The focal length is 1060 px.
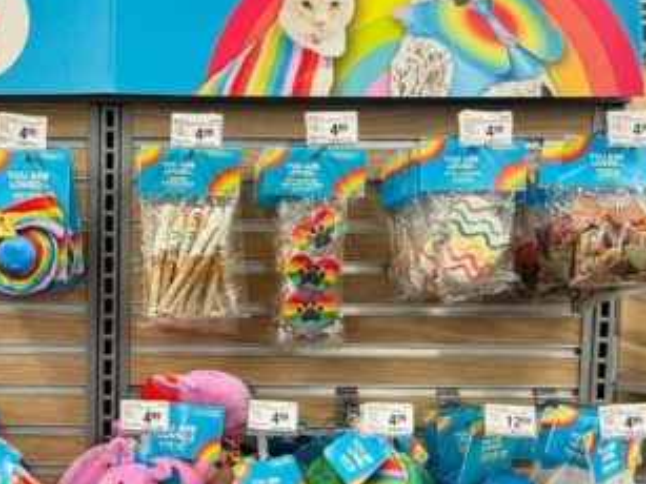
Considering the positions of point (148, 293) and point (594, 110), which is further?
point (594, 110)

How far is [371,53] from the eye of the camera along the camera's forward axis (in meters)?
2.45

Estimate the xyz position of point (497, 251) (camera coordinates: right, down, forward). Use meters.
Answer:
(0.35, 0.02, 2.33)

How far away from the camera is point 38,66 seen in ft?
7.57

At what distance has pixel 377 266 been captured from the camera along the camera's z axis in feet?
8.34

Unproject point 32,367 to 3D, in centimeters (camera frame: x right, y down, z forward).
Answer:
(-67, 29, 238)

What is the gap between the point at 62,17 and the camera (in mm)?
2316

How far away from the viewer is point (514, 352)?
2.63 metres

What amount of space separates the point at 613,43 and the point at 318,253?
2.71 ft

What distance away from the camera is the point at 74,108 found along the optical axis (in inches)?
94.2

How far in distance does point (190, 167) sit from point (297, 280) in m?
0.34

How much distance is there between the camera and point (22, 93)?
7.55 feet

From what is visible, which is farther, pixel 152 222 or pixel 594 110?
pixel 594 110

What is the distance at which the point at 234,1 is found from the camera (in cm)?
237

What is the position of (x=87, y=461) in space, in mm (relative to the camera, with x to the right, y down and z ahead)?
(-497, 469, 2203)

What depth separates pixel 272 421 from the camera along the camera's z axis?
220 centimetres

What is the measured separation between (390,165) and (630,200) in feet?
1.62

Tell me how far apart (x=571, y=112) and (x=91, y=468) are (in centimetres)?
138

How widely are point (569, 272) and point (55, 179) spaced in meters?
1.11

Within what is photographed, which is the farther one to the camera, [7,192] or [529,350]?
[529,350]

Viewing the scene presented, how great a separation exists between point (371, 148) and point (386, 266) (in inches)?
10.8
